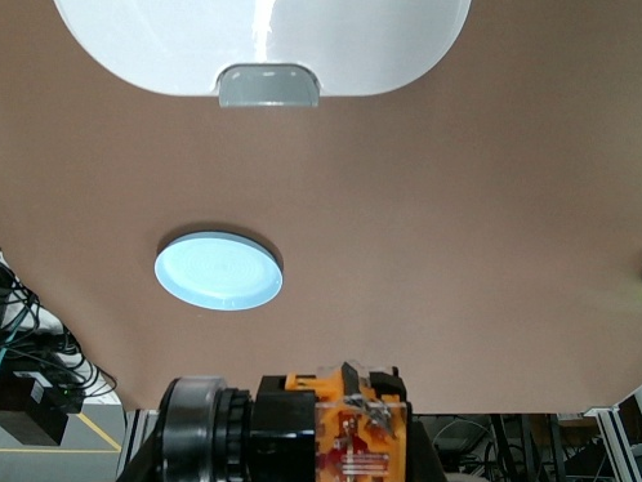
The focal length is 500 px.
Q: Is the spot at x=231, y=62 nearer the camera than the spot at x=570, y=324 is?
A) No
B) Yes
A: B)
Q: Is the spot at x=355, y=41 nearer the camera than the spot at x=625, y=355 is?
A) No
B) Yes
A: B)
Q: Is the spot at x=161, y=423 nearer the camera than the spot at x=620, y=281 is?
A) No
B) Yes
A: B)
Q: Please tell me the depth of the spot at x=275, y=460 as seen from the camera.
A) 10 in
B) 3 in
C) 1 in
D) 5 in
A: D)
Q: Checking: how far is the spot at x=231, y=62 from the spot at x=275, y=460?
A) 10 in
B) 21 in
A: A)
